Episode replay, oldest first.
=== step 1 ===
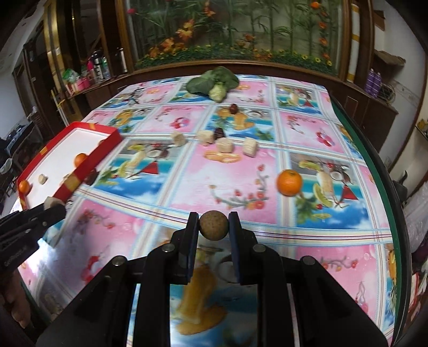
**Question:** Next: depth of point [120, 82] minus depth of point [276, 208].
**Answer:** Approximately 956mm.

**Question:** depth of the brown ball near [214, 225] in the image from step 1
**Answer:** Approximately 103mm.

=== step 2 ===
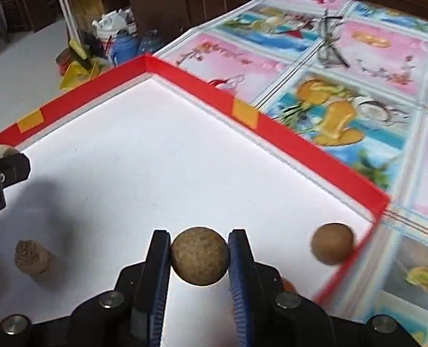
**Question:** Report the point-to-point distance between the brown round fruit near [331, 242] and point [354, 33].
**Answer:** Approximately 315mm.

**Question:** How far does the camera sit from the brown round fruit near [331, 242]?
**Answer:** Approximately 159mm.

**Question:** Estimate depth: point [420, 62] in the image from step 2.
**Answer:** Approximately 306mm.

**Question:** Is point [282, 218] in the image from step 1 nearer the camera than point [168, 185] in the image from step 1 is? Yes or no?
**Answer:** Yes.

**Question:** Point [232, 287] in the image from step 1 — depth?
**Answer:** Approximately 117mm.

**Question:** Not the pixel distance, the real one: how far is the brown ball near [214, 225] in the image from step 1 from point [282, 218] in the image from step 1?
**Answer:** Approximately 93mm.

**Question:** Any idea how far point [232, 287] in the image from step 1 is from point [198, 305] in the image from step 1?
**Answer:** Approximately 33mm.

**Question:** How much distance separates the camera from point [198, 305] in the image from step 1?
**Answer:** Approximately 107mm.

